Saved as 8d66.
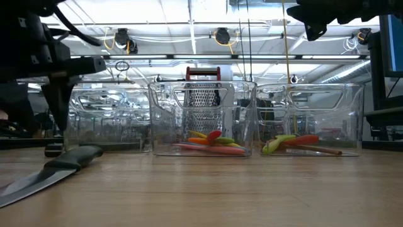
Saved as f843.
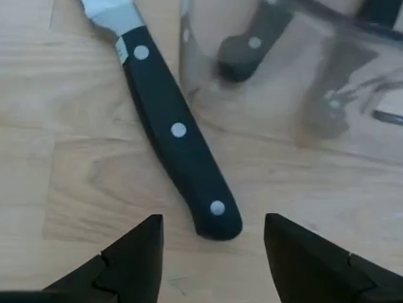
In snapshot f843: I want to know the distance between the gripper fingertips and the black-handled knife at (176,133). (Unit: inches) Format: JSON {"result_in": 1.9}
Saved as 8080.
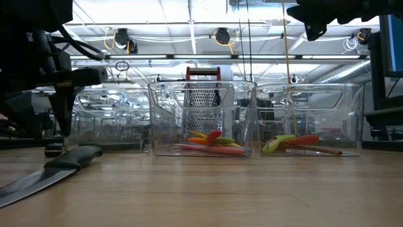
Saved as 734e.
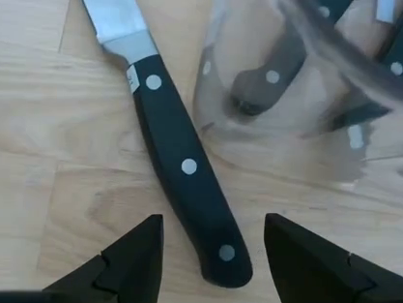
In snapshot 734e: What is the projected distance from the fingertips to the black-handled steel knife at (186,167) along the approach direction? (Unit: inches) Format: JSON {"result_in": 0.9}
